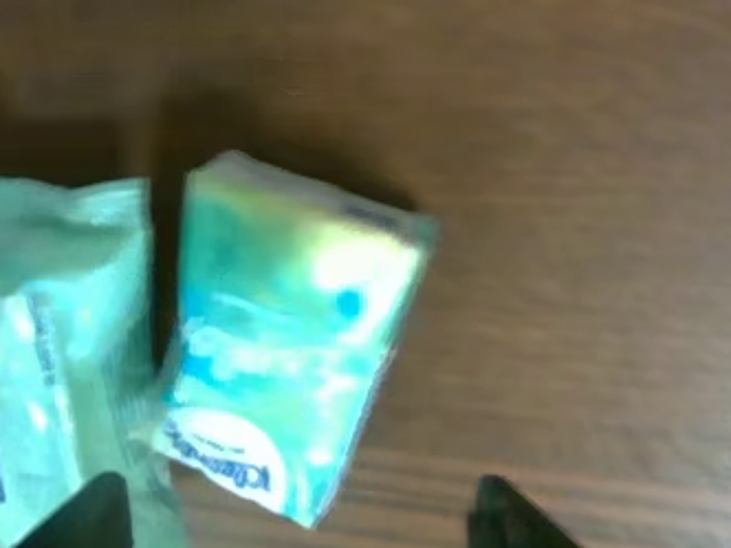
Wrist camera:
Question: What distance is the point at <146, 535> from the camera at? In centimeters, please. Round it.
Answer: About 18 cm

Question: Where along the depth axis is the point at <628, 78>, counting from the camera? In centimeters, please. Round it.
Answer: About 15 cm

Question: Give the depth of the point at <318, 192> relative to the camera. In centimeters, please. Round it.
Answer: About 15 cm

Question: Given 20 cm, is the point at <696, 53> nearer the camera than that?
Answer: Yes

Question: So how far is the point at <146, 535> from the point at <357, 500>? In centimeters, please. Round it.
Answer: About 6 cm

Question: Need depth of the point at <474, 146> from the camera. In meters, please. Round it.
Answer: About 0.16 m

